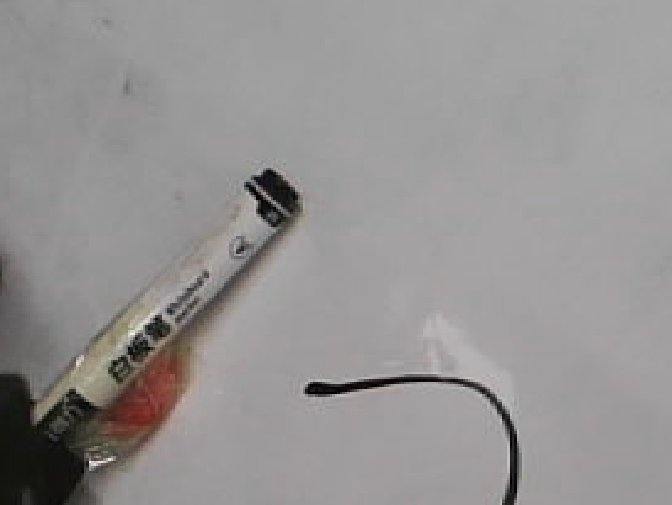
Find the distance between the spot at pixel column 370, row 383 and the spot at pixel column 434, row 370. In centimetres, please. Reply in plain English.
Straight line: 2 cm.
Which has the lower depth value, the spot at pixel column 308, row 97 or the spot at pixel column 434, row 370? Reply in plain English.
The spot at pixel column 434, row 370, by the look of it.
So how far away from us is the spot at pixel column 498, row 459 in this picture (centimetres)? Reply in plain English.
The spot at pixel column 498, row 459 sits about 29 cm away.
